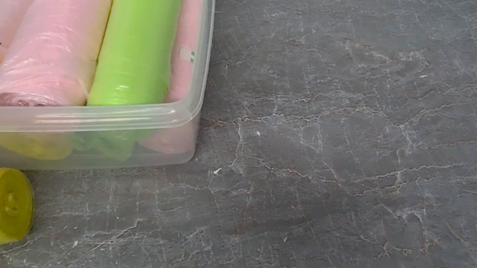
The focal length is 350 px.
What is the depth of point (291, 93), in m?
0.325
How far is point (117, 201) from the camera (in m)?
0.269
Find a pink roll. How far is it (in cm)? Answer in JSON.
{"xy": [44, 74], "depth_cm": 21.1}
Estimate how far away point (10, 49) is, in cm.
22.5
